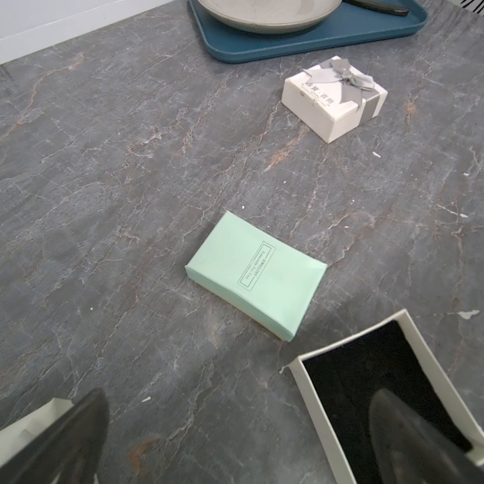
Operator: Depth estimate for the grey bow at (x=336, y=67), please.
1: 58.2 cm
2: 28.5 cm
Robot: 2
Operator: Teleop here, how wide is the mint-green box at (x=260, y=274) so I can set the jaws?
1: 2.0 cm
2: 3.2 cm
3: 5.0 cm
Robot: 3
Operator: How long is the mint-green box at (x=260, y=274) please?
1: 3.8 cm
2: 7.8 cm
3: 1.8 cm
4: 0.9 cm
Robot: 2
